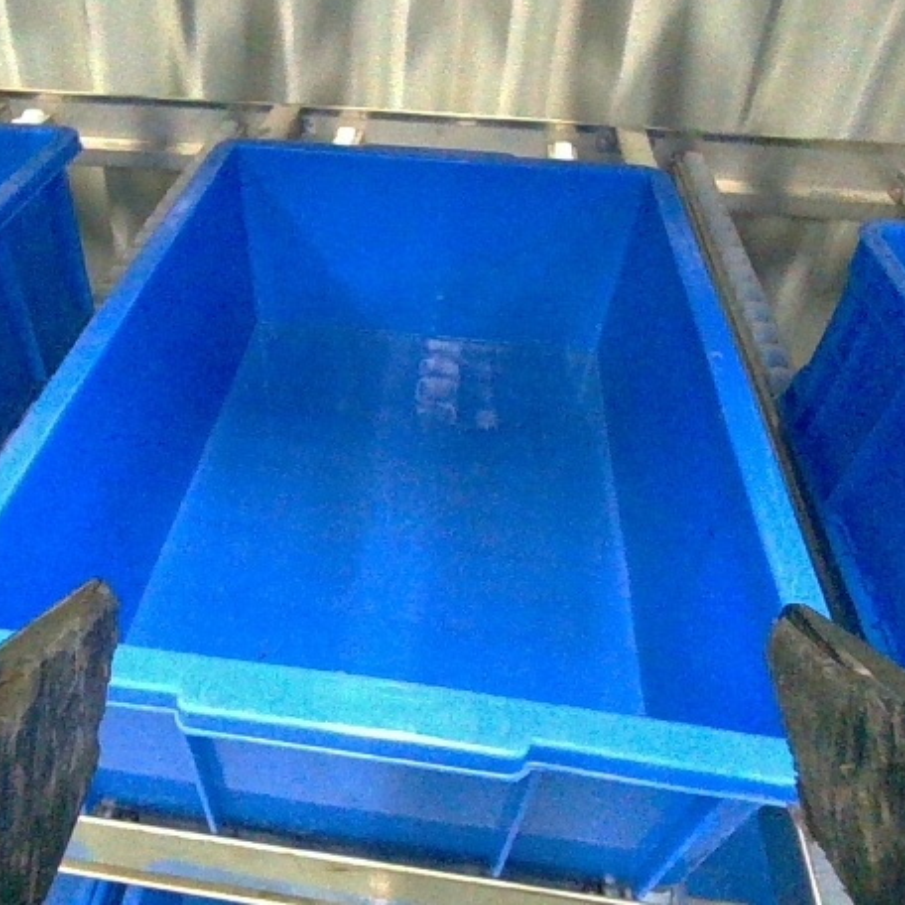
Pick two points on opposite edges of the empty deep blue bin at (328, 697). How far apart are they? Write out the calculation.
True size ~ 34.8 cm
Edge pixels: (18, 433), (808, 558)
Size in pixels = sqrt((808 - 18)**2 + (558 - 433)**2) = 800 px
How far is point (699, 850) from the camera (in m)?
0.317
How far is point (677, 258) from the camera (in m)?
0.521
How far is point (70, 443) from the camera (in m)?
0.388
